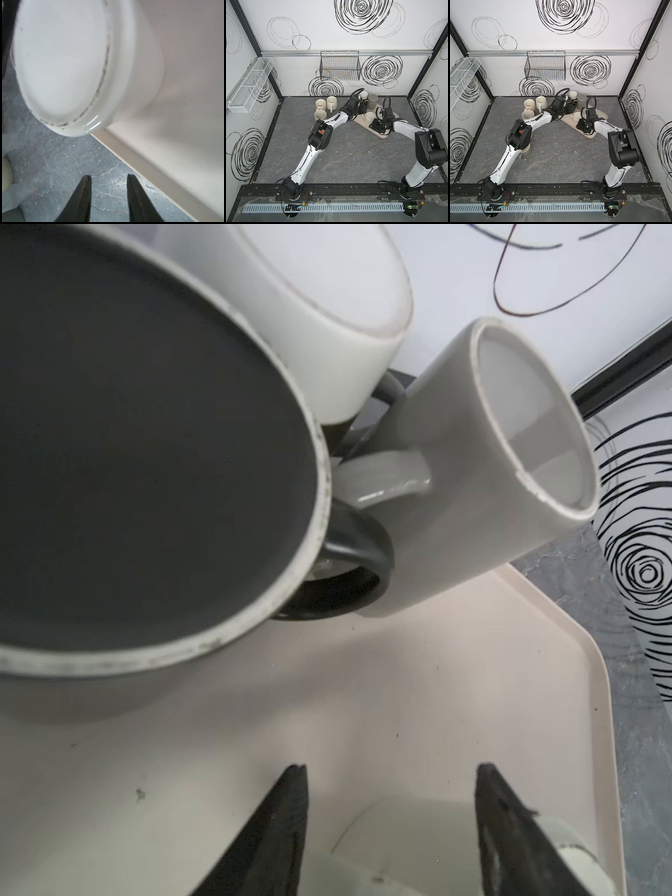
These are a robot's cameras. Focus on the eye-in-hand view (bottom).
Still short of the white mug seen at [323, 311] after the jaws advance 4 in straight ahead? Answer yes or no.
no
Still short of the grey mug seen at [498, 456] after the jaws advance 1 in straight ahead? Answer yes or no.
yes
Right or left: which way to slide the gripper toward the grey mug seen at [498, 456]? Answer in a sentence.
To bring the tool in line with the grey mug seen at [498, 456], nudge it right.
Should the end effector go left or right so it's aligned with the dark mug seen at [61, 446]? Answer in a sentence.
Relative to my fingers, the dark mug seen at [61, 446] is on my left.
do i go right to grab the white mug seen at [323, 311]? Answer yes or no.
no
